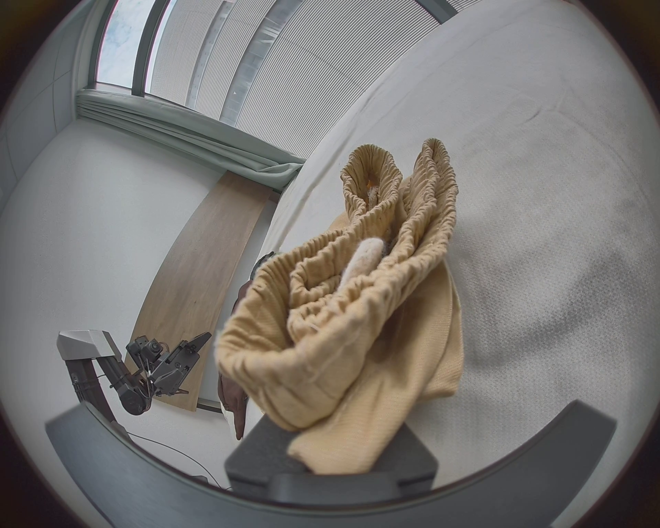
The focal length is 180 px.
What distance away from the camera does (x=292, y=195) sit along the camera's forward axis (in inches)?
33.85

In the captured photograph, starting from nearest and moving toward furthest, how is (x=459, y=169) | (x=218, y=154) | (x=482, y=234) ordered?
(x=482, y=234) → (x=459, y=169) → (x=218, y=154)

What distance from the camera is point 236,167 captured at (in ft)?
3.42

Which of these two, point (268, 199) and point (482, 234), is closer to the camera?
point (482, 234)

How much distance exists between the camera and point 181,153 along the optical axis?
0.96m

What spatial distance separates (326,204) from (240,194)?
103.8 cm

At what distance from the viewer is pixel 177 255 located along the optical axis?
2.556 feet

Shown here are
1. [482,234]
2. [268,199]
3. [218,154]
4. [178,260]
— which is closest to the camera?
[482,234]

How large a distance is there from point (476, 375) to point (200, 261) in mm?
1097

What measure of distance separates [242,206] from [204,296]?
639 mm

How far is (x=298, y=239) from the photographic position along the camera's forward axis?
0.44 metres

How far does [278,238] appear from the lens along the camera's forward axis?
59.0 centimetres

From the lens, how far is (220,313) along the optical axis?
2.654 feet

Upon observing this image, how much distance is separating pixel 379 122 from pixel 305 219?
0.966 feet

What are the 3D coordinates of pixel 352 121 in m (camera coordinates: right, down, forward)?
(0.086, -0.520, 0.536)

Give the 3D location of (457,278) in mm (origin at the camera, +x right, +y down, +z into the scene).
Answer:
(86, 9, 103)

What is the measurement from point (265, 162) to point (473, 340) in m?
1.32

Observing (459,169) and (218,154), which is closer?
(459,169)

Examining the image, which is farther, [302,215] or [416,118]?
[302,215]

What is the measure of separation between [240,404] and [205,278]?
2.356 feet

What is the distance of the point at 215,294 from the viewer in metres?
0.82

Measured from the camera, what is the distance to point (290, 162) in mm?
1085

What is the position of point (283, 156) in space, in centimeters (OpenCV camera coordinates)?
(-29.9, -71.6, 104.7)
